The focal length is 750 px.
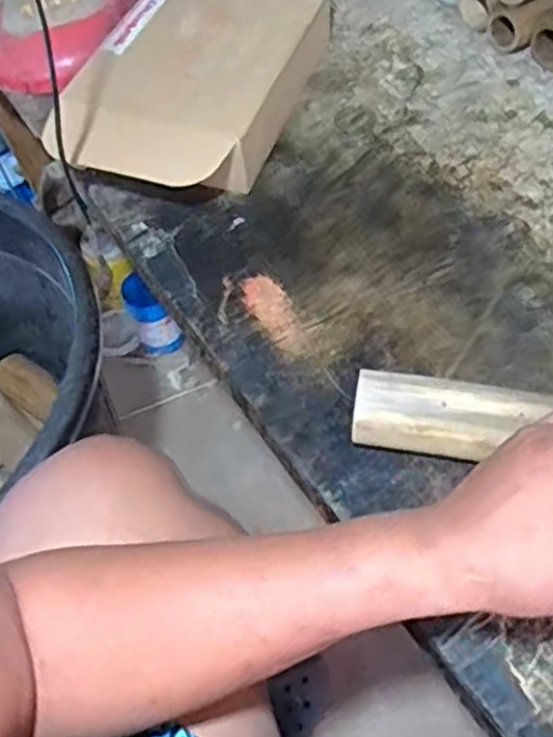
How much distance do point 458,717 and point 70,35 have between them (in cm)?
92.7

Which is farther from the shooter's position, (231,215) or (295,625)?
(231,215)

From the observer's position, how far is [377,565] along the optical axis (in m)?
0.386

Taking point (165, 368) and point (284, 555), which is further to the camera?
point (165, 368)

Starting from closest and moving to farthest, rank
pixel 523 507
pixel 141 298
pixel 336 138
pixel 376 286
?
1. pixel 523 507
2. pixel 376 286
3. pixel 336 138
4. pixel 141 298

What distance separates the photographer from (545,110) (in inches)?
30.49

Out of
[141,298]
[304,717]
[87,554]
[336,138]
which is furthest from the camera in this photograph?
[141,298]

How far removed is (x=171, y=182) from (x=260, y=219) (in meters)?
0.096

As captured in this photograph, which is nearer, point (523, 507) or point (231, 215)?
point (523, 507)

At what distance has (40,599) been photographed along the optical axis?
15.82 inches

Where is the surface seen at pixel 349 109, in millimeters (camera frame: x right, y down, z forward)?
(81, -286, 800)

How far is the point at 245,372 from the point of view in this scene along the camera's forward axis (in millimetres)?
629

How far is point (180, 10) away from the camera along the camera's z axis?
2.618ft

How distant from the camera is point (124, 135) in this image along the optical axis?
0.690 m

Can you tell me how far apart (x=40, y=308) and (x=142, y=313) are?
276 millimetres

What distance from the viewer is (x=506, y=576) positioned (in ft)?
1.208

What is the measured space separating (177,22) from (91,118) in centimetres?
17.2

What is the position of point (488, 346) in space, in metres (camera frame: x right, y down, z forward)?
(0.176, -0.019, 0.626)

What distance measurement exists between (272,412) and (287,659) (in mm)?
235

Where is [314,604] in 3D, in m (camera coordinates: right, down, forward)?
(0.019, 0.114, 0.389)

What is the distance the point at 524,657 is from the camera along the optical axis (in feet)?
1.633

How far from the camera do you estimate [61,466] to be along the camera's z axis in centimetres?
56.3

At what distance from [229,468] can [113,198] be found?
543 millimetres
